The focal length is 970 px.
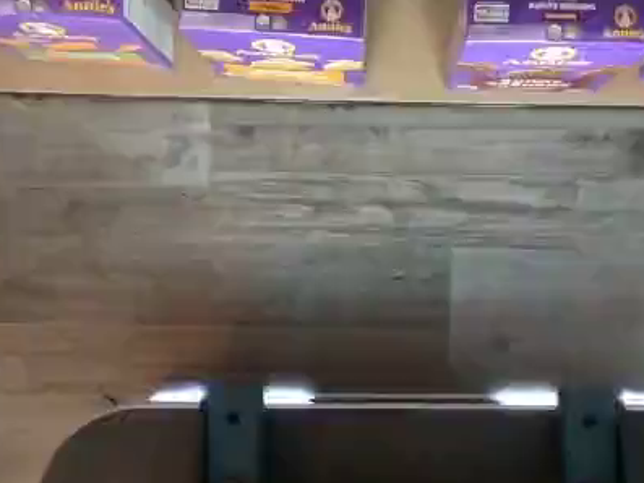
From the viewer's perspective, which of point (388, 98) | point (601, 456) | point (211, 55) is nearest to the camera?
point (601, 456)

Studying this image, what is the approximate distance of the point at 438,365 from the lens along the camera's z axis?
1001mm

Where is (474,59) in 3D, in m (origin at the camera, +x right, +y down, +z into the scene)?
(0.123, -0.147, 0.788)

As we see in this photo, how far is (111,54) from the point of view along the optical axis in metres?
0.883

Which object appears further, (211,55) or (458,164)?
(458,164)

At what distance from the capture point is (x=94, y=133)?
1.023 meters

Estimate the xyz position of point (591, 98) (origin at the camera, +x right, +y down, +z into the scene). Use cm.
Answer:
(25.8, -13.7, 93.5)

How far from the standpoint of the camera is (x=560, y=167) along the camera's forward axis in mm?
996

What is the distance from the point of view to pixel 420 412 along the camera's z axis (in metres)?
0.668

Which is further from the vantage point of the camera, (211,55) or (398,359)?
(398,359)

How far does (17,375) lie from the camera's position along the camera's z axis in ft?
3.371

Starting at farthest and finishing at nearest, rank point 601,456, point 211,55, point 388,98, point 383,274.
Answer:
point 383,274 → point 388,98 → point 211,55 → point 601,456

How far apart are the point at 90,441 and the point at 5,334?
39.0 centimetres

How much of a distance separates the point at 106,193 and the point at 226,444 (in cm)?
44.9

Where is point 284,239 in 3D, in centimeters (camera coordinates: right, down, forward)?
(-3.9, -0.3, 101.2)

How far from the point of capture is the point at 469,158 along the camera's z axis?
1.001 m

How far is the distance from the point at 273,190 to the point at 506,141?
245mm

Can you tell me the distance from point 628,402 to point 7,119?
0.688m

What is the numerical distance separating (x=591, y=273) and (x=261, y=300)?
0.339 metres

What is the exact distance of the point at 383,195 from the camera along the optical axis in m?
1.006

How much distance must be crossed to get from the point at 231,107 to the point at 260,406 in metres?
0.445

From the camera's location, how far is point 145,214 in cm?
102.1
